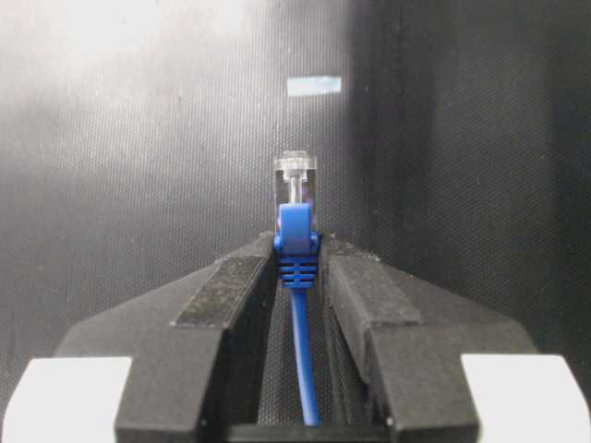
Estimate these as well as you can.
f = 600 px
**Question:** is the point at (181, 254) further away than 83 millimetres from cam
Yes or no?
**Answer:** Yes.

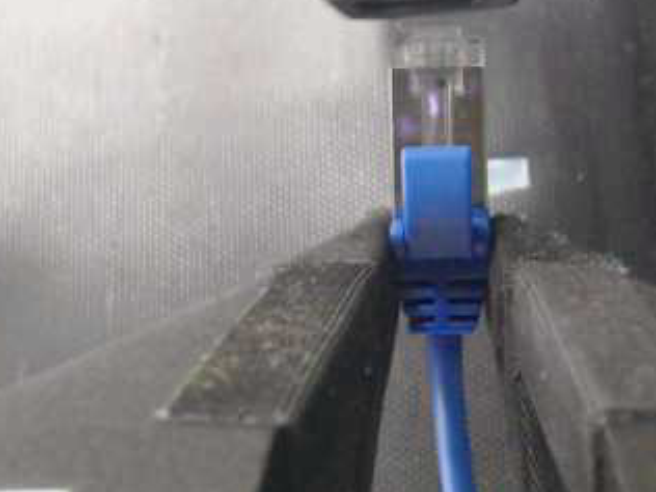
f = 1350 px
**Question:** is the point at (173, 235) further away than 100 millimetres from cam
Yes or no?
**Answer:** Yes.

